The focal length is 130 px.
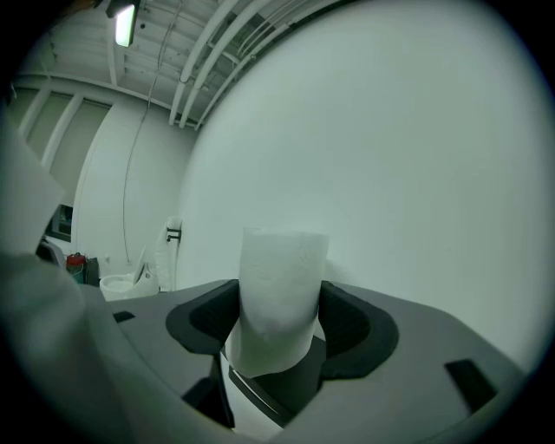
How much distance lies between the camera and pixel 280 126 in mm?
250

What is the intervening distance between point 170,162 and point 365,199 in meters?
2.400

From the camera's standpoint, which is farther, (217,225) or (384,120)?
(217,225)

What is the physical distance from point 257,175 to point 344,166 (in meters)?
0.178

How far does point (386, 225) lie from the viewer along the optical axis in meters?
0.107

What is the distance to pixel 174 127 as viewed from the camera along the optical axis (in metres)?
1.529

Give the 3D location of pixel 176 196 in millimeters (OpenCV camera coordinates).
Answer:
(-1523, -344, 1669)

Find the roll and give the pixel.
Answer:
(279, 294)

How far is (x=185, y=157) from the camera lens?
1.713 metres

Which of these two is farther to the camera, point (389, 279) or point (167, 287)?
point (167, 287)

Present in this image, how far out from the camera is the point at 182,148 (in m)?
1.669

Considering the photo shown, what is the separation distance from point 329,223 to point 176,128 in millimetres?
2650

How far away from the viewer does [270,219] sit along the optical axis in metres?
0.219

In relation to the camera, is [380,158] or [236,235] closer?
[380,158]

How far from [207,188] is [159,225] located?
68.15 inches

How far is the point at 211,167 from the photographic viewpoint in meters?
0.554

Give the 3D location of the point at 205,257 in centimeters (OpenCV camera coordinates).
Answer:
(-24.5, 13.2, 40.4)

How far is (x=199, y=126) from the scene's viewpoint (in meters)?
1.645

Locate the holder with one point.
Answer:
[283, 387]
